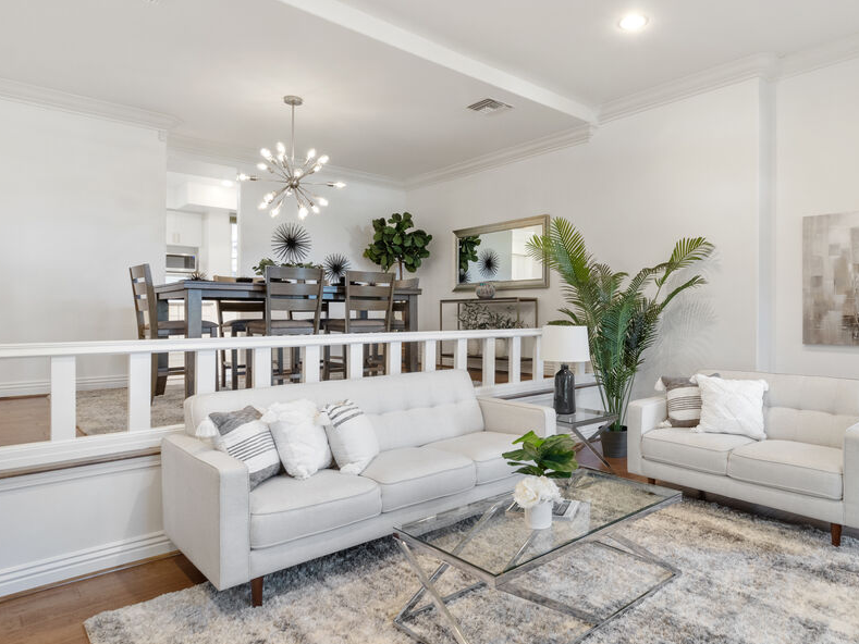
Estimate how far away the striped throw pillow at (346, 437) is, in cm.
252.1
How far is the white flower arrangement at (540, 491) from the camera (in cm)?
192.3
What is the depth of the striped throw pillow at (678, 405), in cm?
338.1
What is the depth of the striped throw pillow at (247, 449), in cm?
231.4
